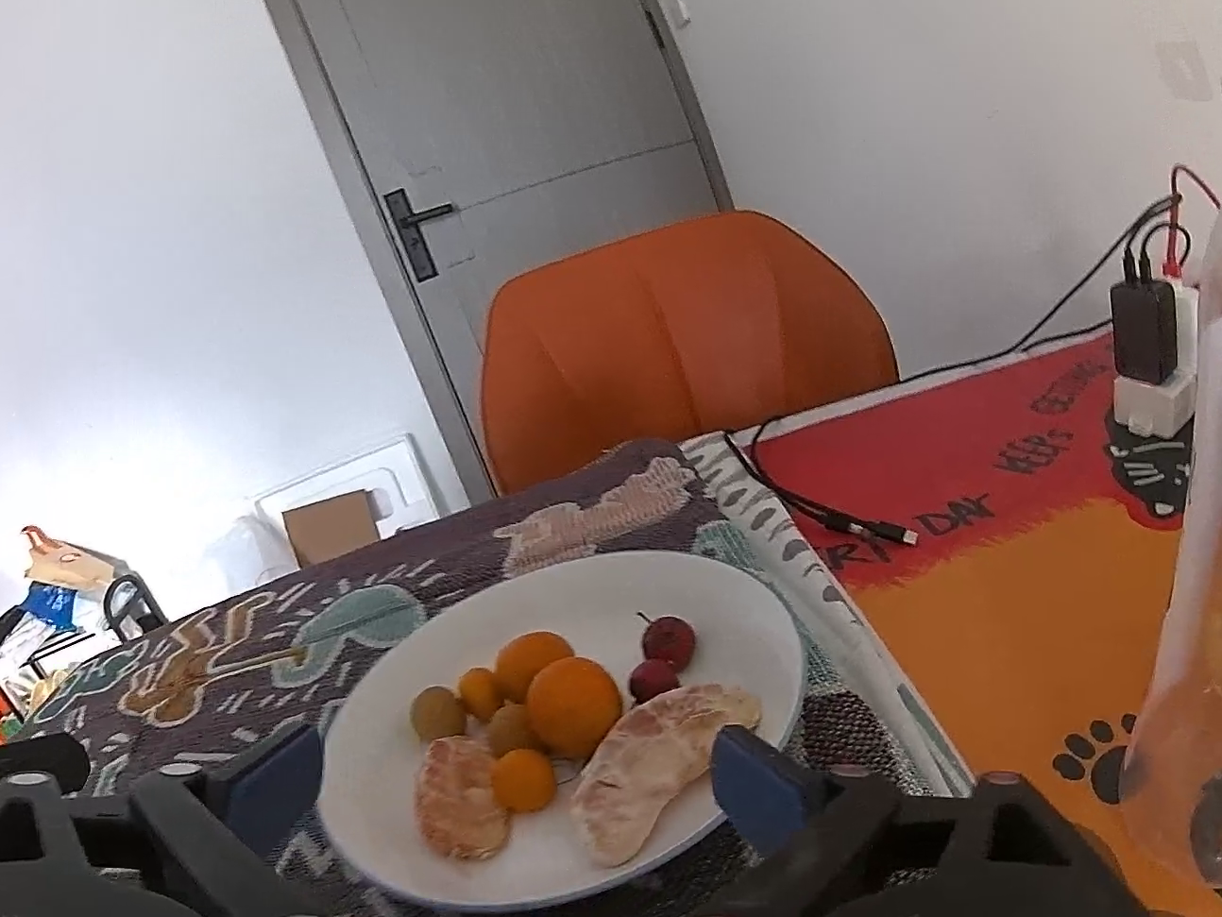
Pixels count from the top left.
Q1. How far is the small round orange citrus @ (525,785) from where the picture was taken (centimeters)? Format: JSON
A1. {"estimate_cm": 26.4}

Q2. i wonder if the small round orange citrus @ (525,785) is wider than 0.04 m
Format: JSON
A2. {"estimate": false}

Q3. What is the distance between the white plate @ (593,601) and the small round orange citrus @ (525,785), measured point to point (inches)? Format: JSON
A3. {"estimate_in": 4.5}

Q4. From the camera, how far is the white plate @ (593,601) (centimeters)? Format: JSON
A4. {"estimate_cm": 35.0}

